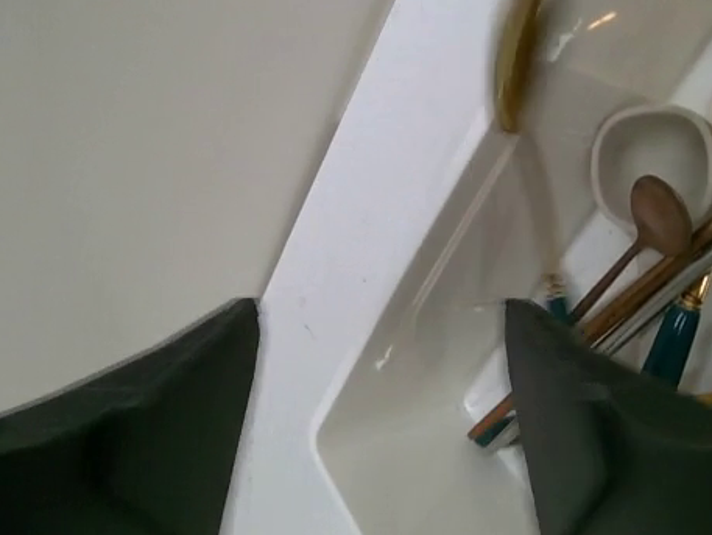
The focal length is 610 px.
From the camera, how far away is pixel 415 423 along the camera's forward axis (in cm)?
30.5

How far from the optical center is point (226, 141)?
387 millimetres

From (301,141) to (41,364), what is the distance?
242mm

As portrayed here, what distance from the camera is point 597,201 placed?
228 mm

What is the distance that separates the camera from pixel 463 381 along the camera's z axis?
12.40 inches

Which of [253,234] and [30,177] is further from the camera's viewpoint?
[253,234]

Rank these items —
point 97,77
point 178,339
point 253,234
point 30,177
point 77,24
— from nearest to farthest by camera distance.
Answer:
point 178,339 → point 77,24 → point 97,77 → point 30,177 → point 253,234

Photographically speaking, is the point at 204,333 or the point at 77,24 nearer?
the point at 204,333

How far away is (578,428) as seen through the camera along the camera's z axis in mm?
87

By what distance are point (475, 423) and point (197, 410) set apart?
0.23 m

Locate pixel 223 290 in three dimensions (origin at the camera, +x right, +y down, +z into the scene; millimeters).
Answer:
(-102, 18, 485)

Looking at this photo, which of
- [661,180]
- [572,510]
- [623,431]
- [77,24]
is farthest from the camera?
[77,24]

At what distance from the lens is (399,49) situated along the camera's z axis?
36.0cm

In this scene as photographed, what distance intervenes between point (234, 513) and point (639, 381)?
0.55 m

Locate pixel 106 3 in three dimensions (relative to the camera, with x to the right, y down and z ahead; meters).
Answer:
(-0.120, -0.127, 0.296)

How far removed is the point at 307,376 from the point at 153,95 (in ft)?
0.74

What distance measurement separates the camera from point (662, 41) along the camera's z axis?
201 mm

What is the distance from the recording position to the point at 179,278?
45.2cm

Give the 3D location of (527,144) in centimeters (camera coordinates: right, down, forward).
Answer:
(6.0, -4.3, 20.6)

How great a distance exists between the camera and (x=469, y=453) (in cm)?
30.6

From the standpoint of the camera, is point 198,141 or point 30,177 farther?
point 198,141

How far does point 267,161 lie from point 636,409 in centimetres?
36.1

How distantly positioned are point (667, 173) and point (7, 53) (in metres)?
0.29
